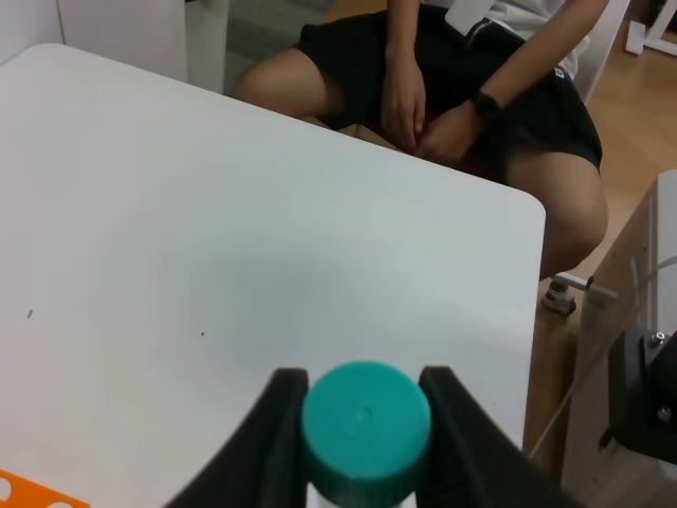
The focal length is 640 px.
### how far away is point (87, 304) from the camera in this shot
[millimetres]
Approx. 458 millimeters.

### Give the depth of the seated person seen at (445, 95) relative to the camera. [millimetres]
Approx. 1201 millimeters.

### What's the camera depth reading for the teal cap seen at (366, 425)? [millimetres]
Approx. 97 millimeters.

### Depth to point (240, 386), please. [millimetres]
Approx. 430 millimeters.

